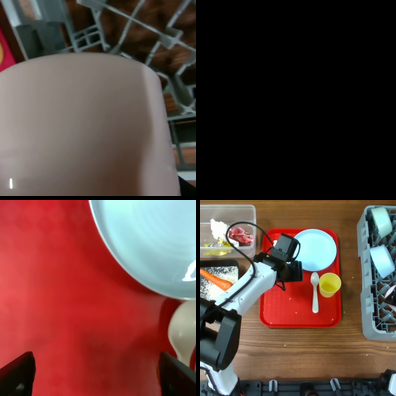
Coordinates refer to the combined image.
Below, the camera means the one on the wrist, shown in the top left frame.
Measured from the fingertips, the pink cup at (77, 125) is 0.050 m away.
